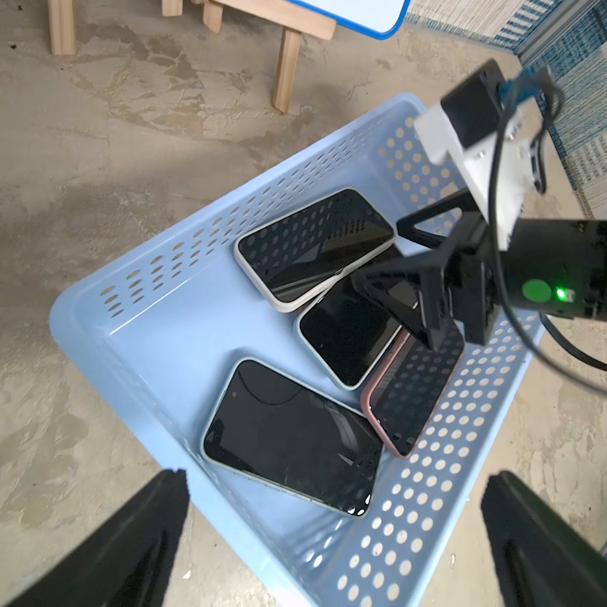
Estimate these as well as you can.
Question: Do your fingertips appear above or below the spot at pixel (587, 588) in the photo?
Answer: Above

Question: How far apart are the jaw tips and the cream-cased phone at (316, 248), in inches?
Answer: 8.9 inches

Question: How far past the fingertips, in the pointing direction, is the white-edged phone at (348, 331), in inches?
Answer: 7.3 inches

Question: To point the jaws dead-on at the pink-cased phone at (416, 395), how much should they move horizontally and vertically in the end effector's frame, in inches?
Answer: Right 2.7 inches / down 5.1 inches

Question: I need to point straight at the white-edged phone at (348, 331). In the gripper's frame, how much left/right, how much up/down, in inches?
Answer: Right 0.3 inches / down 2.7 inches

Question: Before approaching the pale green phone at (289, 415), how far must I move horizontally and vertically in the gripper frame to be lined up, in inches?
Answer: Left 1.6 inches / down 4.3 inches

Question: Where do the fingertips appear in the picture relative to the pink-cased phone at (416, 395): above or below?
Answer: Below

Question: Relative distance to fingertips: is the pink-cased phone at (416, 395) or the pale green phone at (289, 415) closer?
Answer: The pale green phone

